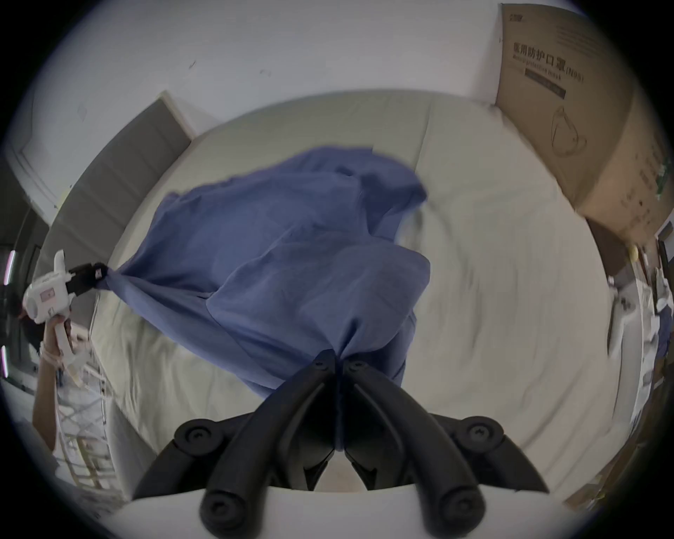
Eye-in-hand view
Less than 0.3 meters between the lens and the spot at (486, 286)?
yep
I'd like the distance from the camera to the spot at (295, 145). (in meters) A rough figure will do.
0.40 meters
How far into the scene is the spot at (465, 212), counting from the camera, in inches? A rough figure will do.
10 inches
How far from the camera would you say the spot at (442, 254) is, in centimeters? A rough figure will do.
22 centimeters
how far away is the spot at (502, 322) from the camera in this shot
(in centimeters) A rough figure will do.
17 centimeters
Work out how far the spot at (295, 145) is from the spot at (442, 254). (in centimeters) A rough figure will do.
39 centimeters
